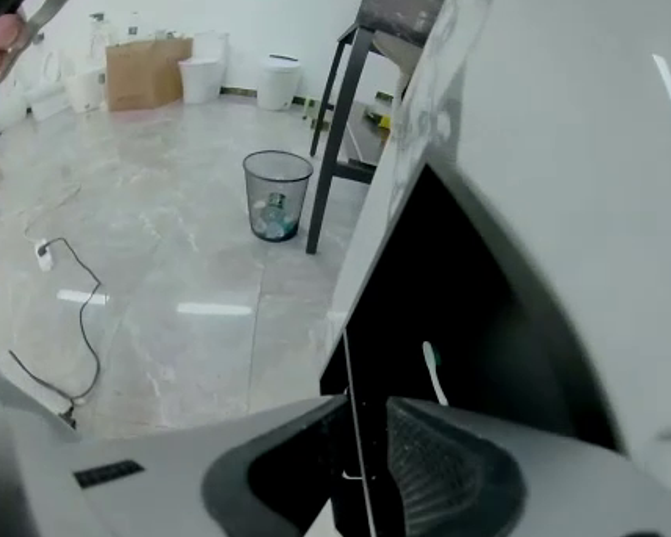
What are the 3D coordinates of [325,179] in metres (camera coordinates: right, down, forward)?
(-0.033, -0.260, 0.674)

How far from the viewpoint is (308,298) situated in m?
0.746

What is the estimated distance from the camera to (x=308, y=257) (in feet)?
2.846

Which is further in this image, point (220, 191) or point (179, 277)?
point (220, 191)

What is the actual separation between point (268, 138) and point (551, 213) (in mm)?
1896

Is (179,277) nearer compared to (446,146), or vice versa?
(446,146)

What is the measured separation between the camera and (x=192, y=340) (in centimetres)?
58.0

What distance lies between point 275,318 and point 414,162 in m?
0.618

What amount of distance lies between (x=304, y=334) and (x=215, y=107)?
2.455 m

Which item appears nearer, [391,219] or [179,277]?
[391,219]

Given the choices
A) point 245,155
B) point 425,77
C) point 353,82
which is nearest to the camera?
point 425,77

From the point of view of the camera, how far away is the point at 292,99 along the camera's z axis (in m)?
2.291

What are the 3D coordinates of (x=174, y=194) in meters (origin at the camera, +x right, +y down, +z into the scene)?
(-0.734, -0.340, 0.978)

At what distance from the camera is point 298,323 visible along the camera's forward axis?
0.683 meters

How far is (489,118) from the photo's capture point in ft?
0.263

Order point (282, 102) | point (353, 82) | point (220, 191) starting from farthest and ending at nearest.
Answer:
point (282, 102) > point (220, 191) > point (353, 82)

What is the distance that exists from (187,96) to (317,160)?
180.6cm

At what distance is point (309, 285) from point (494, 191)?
724mm

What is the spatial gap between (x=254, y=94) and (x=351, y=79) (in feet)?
8.780

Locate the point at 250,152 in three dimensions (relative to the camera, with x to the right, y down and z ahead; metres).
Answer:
(-0.538, -0.718, 1.386)

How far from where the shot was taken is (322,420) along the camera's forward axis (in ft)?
0.273

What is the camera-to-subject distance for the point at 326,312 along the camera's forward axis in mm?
725

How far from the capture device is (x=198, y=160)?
122.6cm
